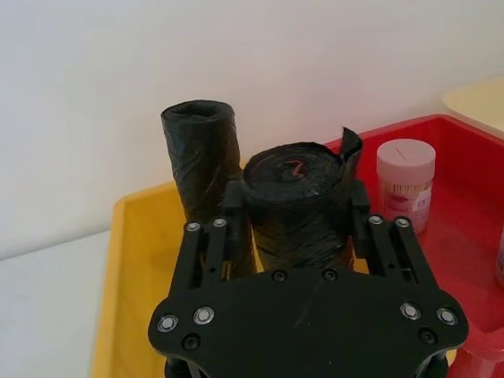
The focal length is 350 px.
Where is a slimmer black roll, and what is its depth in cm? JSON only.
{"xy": [200, 163], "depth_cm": 23.4}
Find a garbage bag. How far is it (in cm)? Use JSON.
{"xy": [295, 217], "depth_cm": 15.4}
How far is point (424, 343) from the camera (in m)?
0.094
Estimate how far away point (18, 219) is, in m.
0.349
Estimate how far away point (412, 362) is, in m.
0.089
